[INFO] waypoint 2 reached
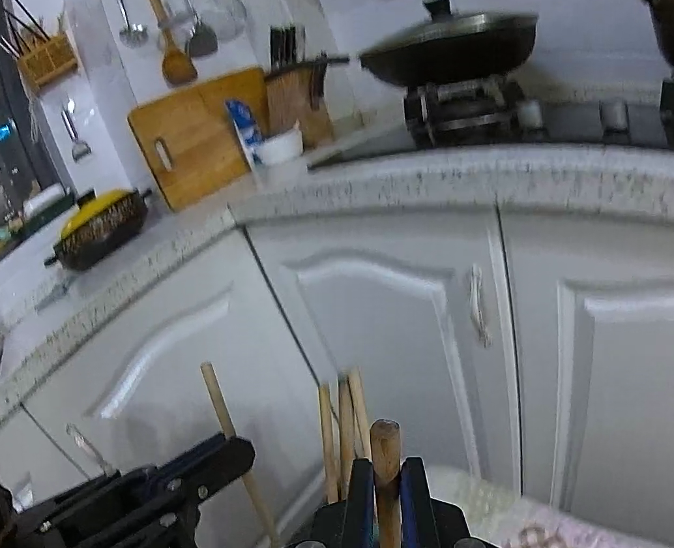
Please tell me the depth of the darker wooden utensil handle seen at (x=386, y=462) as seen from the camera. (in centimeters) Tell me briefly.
Around 10.2 centimetres.
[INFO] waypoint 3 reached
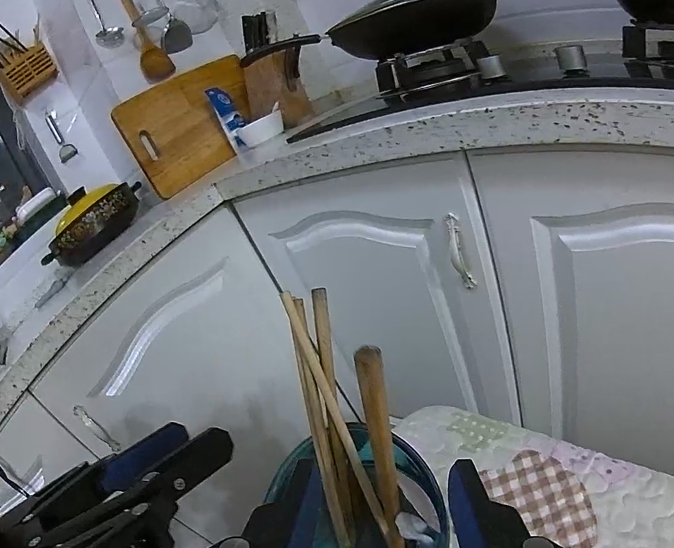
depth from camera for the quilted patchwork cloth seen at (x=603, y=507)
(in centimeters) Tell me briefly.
Depth: 22.2 centimetres.
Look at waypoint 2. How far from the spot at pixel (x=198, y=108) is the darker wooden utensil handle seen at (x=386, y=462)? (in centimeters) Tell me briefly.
I get 98.4 centimetres.
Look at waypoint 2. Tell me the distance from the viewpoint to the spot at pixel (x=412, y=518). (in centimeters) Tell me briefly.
The spot at pixel (x=412, y=518) sits about 8.1 centimetres away.
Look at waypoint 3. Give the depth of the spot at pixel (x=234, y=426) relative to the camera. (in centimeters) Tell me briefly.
I'd estimate 72.3 centimetres.
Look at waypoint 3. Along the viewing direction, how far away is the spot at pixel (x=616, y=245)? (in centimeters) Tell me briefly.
Approximately 34.7 centimetres.
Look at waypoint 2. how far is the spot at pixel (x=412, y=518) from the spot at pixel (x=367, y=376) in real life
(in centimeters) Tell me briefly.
64.8 centimetres or so.
